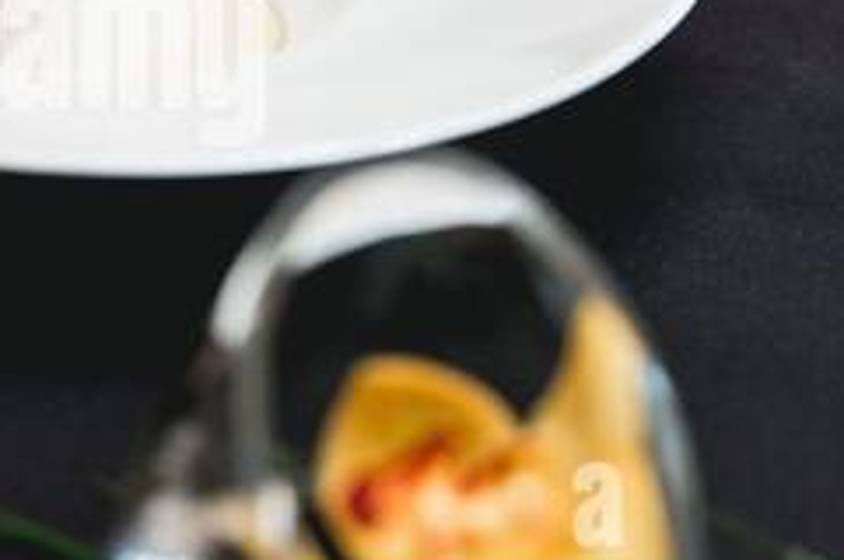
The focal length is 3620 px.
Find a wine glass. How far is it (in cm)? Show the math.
Pixel: (422, 400)
Opposite edges: (176, 414), (674, 393)
Span in pixels = √((674 - 176)² + (414 - 393)²) = 498 px
Real span ≈ 7.3 cm
Distance = focal length · real span / span in pixels = 3620 · 7.3 / 498 = 53.1 cm
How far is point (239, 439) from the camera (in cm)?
53.0
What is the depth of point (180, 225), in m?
0.725
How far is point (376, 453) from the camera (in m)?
0.531
